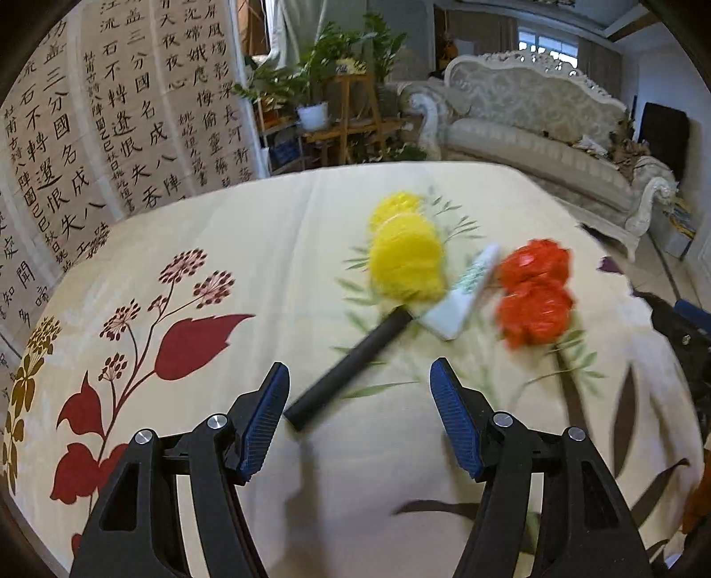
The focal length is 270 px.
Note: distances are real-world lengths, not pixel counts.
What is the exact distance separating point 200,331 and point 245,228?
138mm

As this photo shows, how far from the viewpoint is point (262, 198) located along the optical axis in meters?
0.316

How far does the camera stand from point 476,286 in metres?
0.175

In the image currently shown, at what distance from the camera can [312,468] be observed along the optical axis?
113 millimetres

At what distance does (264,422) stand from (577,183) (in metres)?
1.760

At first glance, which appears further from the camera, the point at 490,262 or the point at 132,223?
the point at 132,223

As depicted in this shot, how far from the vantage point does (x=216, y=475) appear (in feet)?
0.169

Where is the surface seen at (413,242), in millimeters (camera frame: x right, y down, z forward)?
(31, -32, 152)

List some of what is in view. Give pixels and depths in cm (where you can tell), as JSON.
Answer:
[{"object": "calligraphy screen", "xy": [89, 125]}, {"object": "floral tablecloth", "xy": [267, 249], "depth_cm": 23.7}, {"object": "white wrapper", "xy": [462, 294], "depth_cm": 17.2}, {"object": "crumpled yellow bag", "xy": [407, 262], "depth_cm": 15.7}, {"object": "crumpled red bag", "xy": [533, 298], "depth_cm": 13.6}, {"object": "black stick", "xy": [351, 367], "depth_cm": 14.6}]

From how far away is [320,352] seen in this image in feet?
0.524

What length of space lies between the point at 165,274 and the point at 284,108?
4.635 ft

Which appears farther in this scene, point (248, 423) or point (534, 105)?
point (534, 105)

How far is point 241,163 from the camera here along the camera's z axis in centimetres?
95.2

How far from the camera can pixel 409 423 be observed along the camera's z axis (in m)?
0.127

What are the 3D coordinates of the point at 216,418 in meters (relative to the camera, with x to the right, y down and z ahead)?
(-0.046, 0.038, 0.073)

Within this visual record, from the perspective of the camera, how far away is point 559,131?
1.311 m

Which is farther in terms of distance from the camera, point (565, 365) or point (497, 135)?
point (497, 135)

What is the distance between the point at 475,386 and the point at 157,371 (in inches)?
8.26
